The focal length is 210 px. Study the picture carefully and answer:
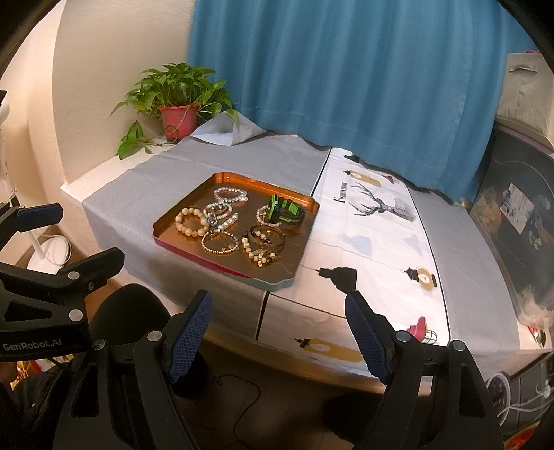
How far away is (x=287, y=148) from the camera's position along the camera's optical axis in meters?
0.72

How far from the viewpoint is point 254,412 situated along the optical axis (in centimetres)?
50.9

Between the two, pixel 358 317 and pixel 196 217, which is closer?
pixel 358 317

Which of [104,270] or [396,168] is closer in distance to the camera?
[104,270]

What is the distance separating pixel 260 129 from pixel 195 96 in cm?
28.1

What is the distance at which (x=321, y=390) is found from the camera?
1.901 feet

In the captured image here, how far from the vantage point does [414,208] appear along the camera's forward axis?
21.78 inches

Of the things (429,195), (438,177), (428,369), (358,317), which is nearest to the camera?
(428,369)

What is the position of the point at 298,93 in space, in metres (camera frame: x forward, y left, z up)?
(0.682, -0.079, 0.537)

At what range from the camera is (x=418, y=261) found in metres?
0.37

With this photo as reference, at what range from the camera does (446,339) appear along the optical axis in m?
0.24

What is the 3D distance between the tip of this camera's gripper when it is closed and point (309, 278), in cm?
18.8

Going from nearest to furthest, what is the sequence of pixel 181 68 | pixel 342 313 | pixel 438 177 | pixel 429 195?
pixel 342 313 → pixel 181 68 → pixel 438 177 → pixel 429 195

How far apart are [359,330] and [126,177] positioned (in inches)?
24.13

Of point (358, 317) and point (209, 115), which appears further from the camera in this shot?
point (209, 115)

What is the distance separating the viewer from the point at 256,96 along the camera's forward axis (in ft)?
2.32

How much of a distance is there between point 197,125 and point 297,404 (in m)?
1.04

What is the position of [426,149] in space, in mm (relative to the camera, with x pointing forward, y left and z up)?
(563, -511, 294)

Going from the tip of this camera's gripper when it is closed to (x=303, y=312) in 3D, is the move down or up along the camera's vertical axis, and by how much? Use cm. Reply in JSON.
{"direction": "down", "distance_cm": 7.0}

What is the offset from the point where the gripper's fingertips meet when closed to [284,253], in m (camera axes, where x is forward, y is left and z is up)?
(0.210, -0.010, 0.006)

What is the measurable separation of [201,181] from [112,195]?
23.2 centimetres

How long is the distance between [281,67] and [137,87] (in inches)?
20.59

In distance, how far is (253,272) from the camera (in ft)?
0.99

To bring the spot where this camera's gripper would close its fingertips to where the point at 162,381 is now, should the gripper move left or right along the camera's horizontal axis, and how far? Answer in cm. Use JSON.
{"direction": "left", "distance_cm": 3.8}

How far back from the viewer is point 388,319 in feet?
0.88

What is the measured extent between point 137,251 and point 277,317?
27.6 cm

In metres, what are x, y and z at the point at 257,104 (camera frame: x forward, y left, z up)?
(0.732, 0.082, 0.515)
